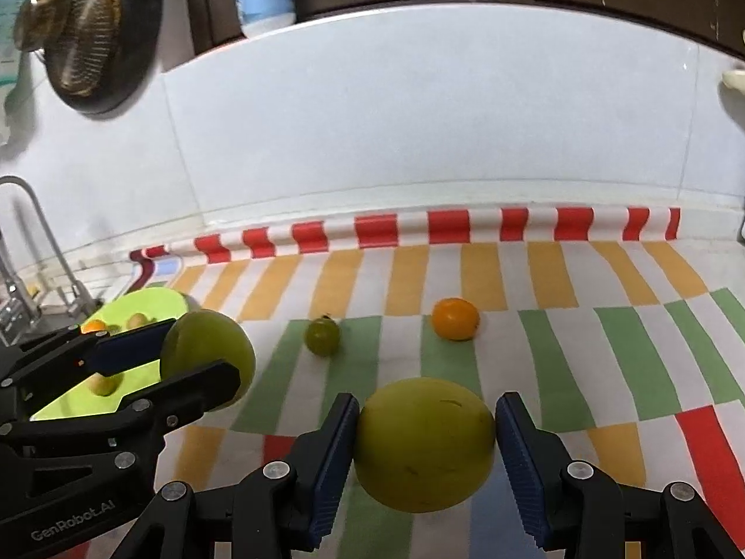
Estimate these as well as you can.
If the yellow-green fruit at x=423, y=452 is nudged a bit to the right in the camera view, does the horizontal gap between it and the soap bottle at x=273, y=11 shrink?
No

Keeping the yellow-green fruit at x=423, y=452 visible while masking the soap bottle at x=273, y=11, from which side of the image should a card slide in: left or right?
Left

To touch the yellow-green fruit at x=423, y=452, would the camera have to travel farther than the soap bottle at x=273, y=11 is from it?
No

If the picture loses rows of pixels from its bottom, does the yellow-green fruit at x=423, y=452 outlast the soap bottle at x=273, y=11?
No

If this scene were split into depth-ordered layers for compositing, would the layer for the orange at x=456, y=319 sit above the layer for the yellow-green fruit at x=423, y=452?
No

